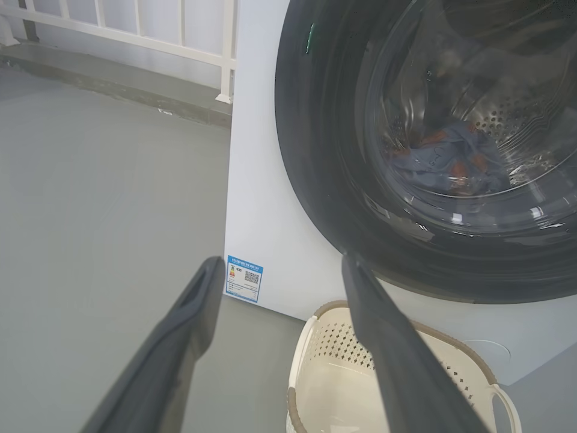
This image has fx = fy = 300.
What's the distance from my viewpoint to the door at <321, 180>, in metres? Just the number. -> 0.338
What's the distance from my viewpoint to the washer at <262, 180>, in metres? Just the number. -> 0.393
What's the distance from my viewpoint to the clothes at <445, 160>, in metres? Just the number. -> 0.425
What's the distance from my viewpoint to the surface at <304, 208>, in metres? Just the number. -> 0.365
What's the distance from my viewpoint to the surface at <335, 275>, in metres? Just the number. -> 0.460
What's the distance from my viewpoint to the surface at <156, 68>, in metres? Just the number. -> 1.044
